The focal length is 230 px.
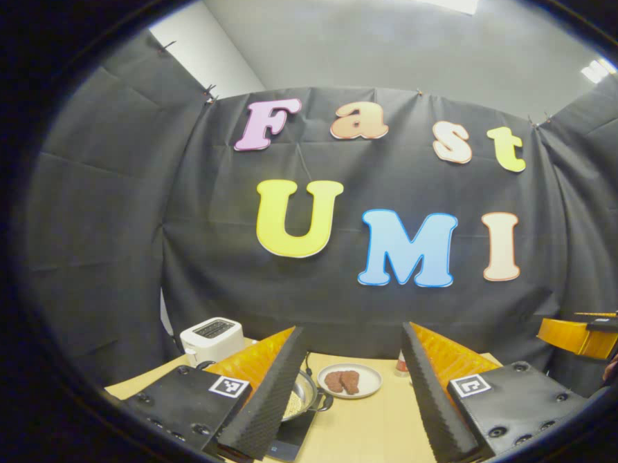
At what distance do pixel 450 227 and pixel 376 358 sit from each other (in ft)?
2.165

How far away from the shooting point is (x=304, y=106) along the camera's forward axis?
1.002 meters

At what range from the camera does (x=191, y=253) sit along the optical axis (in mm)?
926

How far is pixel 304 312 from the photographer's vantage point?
807 millimetres

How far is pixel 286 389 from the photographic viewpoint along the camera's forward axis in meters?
0.090

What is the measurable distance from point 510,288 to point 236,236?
3.759ft

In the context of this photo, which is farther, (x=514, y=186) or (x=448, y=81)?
(x=448, y=81)

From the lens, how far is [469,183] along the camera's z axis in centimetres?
69.8

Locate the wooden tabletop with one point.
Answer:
(364, 435)

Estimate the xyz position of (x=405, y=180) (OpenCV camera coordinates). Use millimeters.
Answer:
(364, -225, 770)

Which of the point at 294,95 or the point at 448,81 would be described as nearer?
the point at 294,95

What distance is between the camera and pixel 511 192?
2.081 feet

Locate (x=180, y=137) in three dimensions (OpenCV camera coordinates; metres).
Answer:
(-0.778, -0.604, 1.019)

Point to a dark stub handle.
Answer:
(326,401)

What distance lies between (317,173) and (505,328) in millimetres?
1103

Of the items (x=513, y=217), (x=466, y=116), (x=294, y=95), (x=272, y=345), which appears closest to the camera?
(x=272, y=345)

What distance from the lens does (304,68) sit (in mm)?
1822

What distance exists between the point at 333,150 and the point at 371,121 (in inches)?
10.22

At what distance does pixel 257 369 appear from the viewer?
9.1 cm
